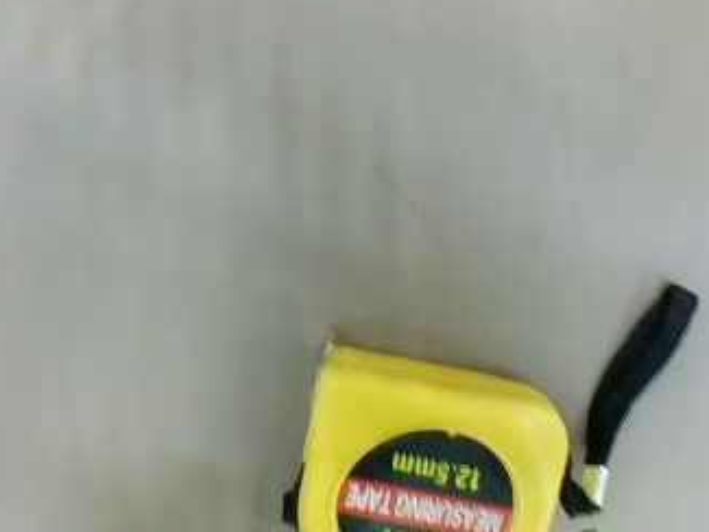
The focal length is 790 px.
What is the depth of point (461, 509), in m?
0.170
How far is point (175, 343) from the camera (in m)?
0.177
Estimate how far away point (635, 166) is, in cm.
17.5
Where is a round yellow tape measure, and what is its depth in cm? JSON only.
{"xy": [433, 463], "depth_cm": 16.7}
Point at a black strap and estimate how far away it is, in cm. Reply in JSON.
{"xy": [662, 330], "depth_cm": 18.0}
